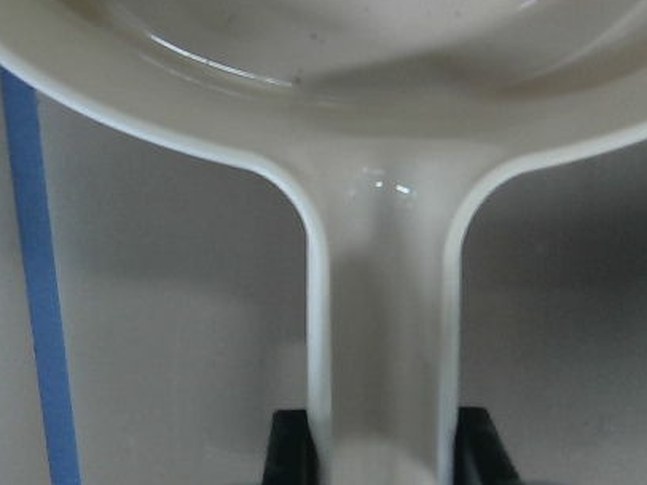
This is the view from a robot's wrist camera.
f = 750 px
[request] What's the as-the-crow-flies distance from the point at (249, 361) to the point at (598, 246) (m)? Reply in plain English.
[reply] Between the point at (249, 361) and the point at (598, 246), the distance is 0.114 meters.
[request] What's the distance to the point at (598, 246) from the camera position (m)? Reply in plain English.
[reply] The range from the camera to the point at (598, 246) is 0.227 meters.
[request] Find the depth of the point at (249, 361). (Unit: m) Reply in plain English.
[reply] From where the picture was taken, the point at (249, 361) is about 0.236 meters away.
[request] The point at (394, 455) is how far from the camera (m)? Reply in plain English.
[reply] From where the picture was taken, the point at (394, 455) is about 0.156 meters away.
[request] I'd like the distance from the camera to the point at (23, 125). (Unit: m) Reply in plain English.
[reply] From the viewpoint of this photo, the point at (23, 125) is 0.222 meters away.
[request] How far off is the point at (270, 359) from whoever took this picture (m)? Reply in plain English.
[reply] The camera sees the point at (270, 359) at a depth of 0.236 meters.
